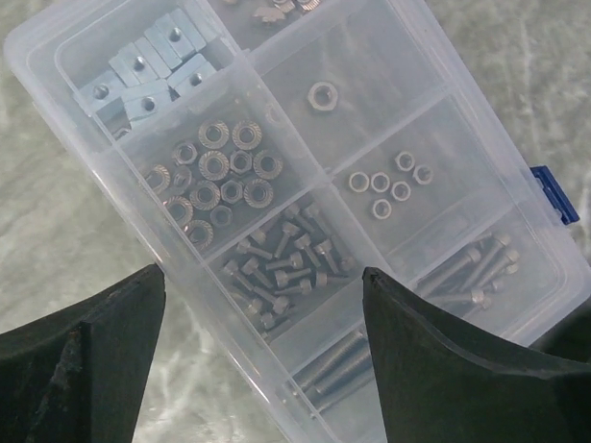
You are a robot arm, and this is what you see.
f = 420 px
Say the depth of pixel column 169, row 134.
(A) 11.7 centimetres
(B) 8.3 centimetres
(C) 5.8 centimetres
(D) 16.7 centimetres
D
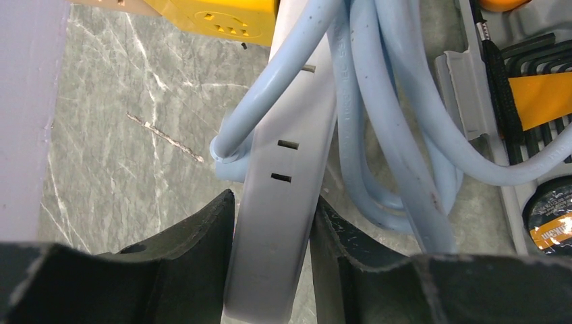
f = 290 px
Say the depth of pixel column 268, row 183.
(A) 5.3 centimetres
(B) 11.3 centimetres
B
